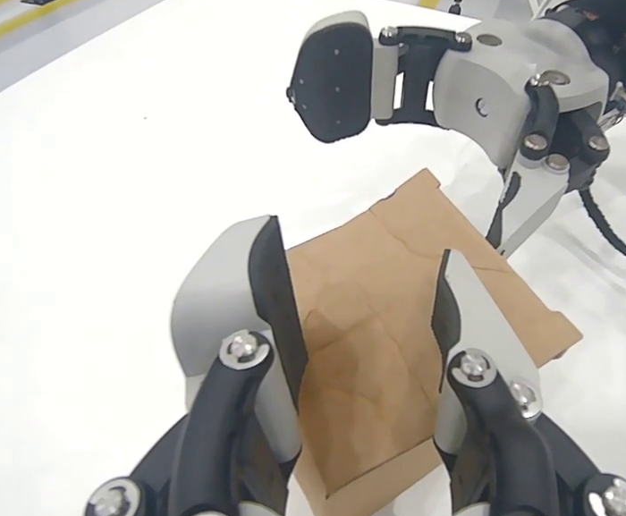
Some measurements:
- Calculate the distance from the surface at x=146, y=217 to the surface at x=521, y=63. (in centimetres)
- approx. 23.3 cm
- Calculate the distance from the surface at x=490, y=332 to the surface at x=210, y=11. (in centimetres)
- approx. 51.7 cm
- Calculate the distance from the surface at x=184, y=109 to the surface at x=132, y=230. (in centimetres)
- approx. 13.5 cm
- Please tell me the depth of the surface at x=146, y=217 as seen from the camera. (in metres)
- approx. 0.285 m
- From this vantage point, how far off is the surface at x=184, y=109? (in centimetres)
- approx. 36.3 cm
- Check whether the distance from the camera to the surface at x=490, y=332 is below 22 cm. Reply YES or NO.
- YES
